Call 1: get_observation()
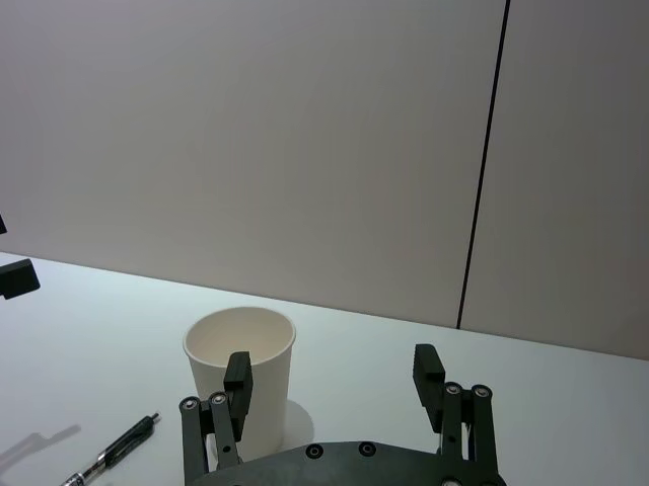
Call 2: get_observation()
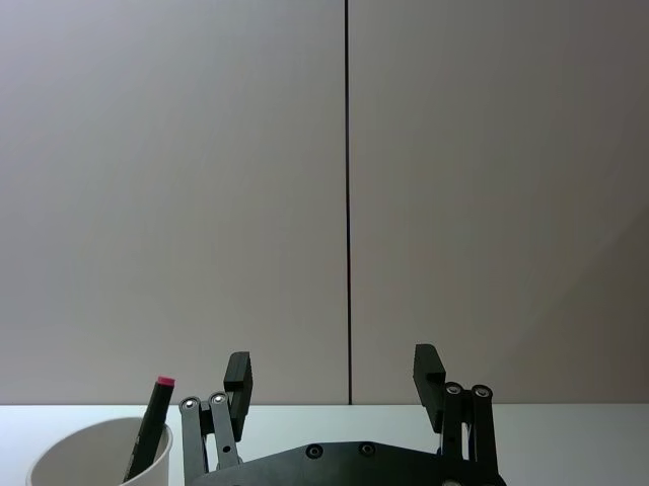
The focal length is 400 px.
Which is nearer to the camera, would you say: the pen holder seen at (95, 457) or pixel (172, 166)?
The pen holder seen at (95, 457)
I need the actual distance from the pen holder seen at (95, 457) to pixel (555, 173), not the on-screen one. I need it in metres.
0.543 m
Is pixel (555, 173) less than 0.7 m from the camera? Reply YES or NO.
YES
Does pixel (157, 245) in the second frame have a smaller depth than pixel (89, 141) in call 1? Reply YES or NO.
YES
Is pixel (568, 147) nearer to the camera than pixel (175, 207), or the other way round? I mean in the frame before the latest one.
Pixel (568, 147)
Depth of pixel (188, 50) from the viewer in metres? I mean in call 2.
0.471 m
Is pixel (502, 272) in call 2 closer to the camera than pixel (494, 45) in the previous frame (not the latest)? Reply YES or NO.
NO
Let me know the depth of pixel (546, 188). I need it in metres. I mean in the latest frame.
0.476 m
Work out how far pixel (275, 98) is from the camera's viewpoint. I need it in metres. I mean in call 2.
0.478 m
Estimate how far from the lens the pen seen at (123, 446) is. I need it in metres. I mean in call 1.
0.340 m
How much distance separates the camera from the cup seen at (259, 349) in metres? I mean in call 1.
0.358 m
